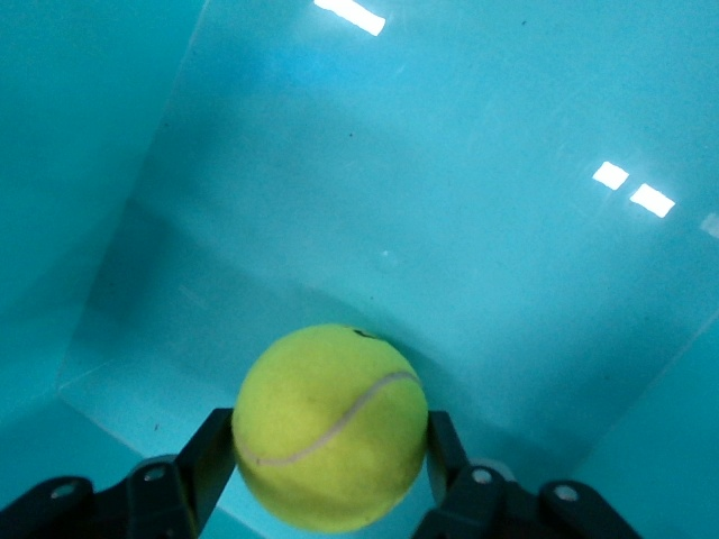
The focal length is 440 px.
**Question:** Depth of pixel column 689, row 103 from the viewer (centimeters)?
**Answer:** 14.0 cm

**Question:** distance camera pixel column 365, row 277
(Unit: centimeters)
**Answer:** 17.3 cm

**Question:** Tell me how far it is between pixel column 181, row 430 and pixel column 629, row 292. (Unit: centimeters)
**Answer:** 20.2 cm

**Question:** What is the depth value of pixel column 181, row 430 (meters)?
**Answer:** 0.207 m

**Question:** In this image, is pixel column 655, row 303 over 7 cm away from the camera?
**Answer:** yes

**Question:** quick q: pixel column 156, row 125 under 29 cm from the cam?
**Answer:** yes

